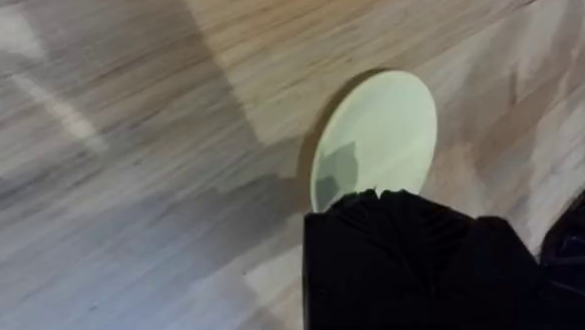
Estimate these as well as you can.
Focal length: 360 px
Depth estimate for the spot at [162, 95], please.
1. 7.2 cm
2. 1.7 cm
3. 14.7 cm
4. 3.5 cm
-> 3.
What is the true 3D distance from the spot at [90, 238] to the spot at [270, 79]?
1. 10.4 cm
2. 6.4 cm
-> 1.
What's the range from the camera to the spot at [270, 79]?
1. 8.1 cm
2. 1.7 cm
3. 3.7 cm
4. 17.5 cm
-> 4.
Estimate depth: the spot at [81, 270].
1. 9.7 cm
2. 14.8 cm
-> 2.
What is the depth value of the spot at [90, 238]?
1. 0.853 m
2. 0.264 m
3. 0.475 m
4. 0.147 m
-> 4.
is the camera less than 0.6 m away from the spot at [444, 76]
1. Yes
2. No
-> 1.
